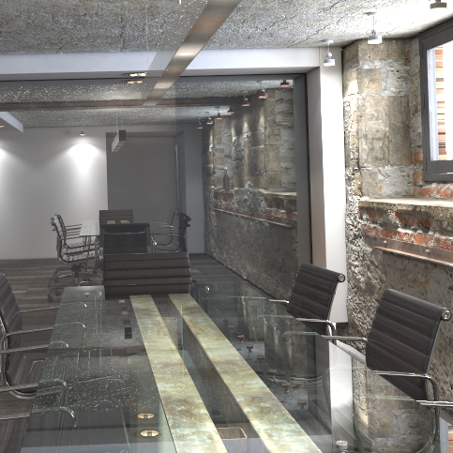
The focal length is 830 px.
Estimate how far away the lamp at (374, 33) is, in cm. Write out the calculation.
Edges: (374, 11), (374, 44)
Actual size ≈ 18.8 cm
Size in pixels = 44 - 11 = 33 px
Distance = focal length · actual size / size in pixels = 830 · 18.8 / 33 = 472.8 cm
